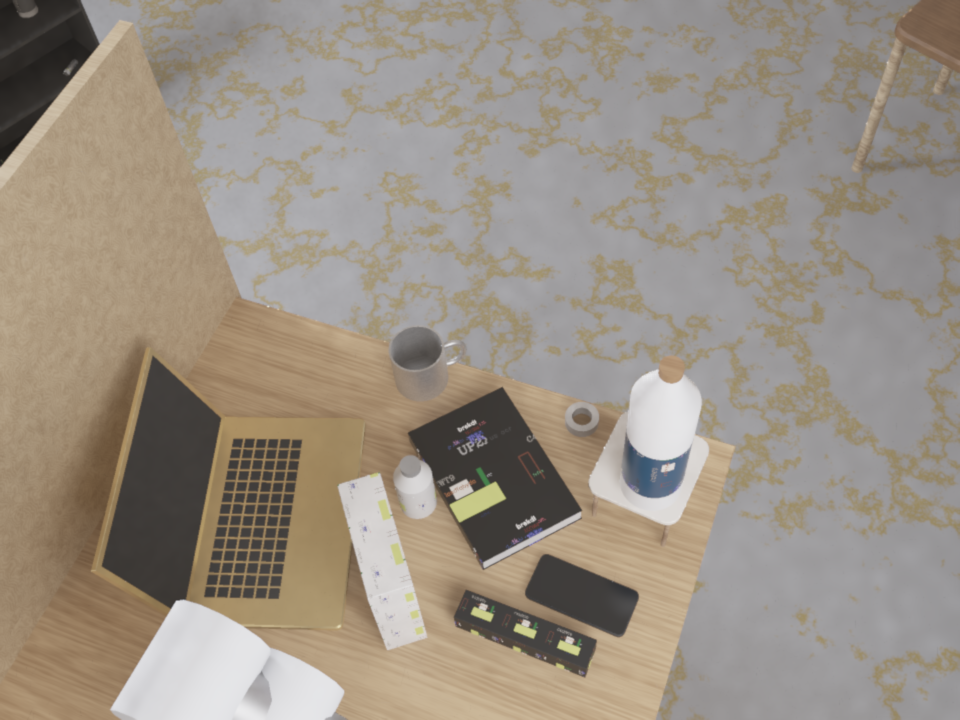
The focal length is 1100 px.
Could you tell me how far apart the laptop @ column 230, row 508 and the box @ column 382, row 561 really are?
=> 37 cm
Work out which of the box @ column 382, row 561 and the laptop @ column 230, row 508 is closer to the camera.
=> The box
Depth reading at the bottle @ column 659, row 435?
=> 136 cm
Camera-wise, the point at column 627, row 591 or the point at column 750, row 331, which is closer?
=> The point at column 627, row 591
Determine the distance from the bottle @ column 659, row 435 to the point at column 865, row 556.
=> 113 cm
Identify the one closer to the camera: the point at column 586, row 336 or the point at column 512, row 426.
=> The point at column 512, row 426
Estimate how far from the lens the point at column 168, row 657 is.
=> 102 cm
